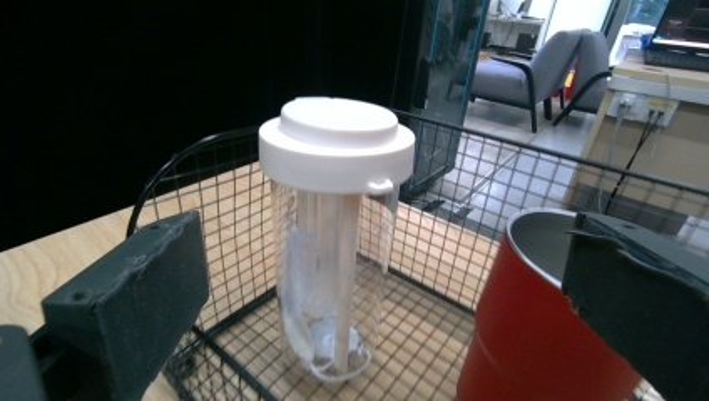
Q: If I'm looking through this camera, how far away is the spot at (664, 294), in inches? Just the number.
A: 2.5
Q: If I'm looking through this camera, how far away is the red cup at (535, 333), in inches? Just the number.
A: 6.5
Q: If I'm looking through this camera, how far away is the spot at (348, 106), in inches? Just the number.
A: 8.1
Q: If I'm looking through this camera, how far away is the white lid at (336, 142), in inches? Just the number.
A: 6.7
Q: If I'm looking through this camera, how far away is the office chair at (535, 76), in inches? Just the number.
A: 113.8
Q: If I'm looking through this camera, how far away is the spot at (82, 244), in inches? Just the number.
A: 14.6
